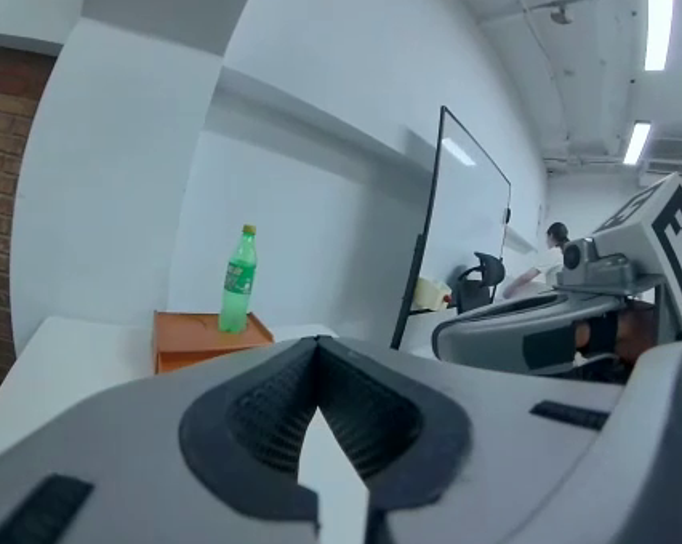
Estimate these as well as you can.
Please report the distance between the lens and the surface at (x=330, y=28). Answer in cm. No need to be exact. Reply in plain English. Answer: It's roughly 59 centimeters from the lens.
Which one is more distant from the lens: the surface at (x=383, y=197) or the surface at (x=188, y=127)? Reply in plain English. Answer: The surface at (x=383, y=197), I'd say.
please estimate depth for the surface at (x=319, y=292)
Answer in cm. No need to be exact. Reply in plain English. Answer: 106 centimeters or so.
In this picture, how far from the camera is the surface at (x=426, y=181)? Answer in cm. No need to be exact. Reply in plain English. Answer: Around 135 centimeters.
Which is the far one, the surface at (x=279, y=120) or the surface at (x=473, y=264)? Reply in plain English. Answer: The surface at (x=473, y=264), it's more distant.
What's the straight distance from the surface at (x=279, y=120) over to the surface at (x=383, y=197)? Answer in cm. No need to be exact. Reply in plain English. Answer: My estimate is 63 centimeters.
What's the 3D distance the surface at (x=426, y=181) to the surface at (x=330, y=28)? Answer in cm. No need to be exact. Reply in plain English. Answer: It's about 99 centimeters.
